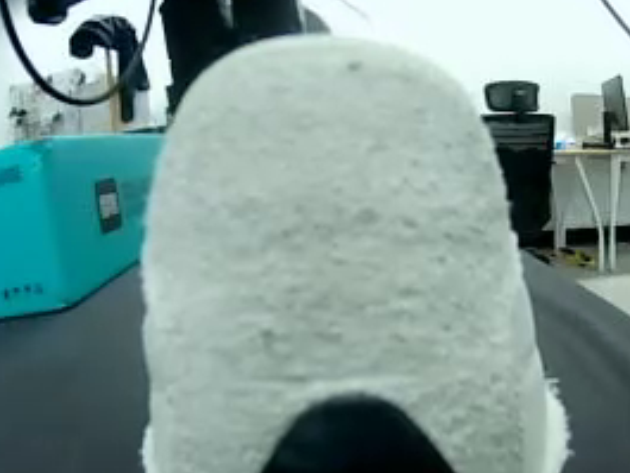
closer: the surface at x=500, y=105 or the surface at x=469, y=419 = The surface at x=469, y=419.
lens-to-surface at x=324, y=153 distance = 6.4 cm.
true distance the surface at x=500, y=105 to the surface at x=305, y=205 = 245.4 cm.
